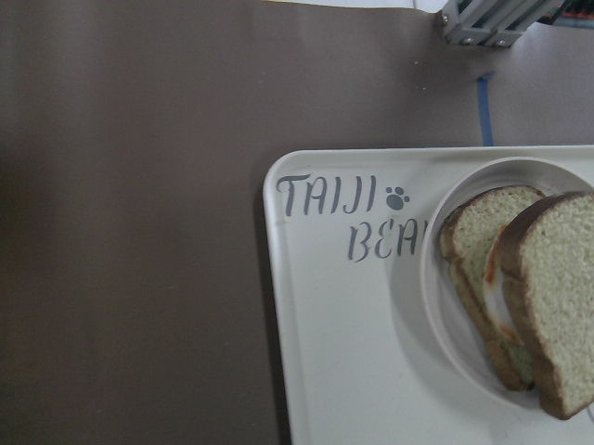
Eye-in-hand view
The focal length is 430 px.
Prompt: Which is closer to where the photo was taken from, the spot at (357,150) or the slices seen at (557,307)?
Response: the slices seen at (557,307)

Prompt: Give me the depth of the spot at (89,388). Roughly is fine.
Response: 280 millimeters

Prompt: What's the camera depth reading for the spot at (293,113)? Roughly is fine.
Response: 338 millimeters

